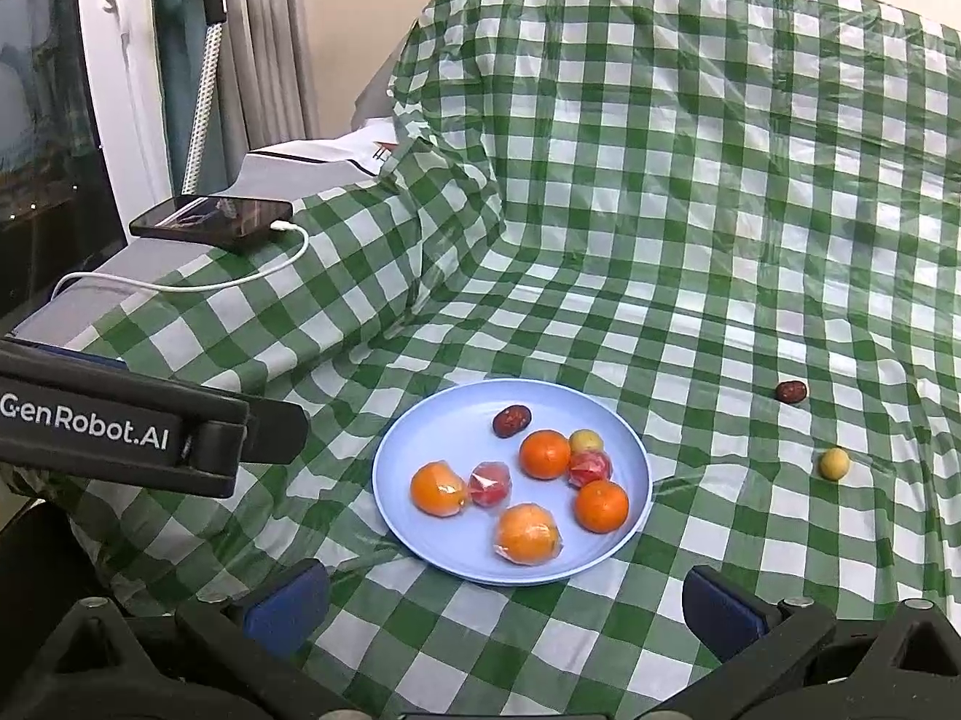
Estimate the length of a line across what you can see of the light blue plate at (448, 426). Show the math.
Actual size ≈ 19.4 cm
Opposite edges: (373, 482), (651, 482)
Size in pixels = 651 - 373 = 278 px
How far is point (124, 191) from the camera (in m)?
0.833
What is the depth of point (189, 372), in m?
0.332
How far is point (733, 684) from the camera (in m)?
0.064
